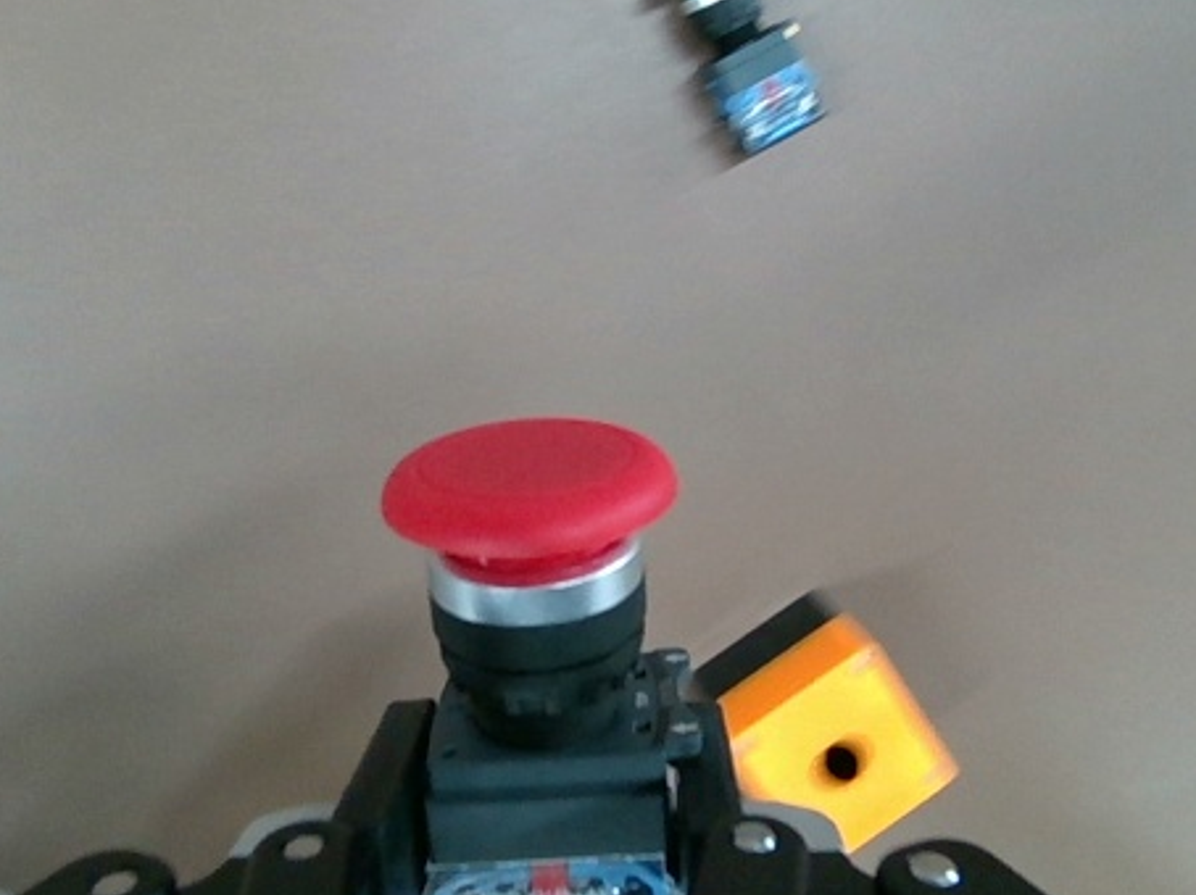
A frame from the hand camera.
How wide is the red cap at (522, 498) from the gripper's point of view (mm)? approximately 36 mm
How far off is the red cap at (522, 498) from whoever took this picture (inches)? approximately 4.9 in
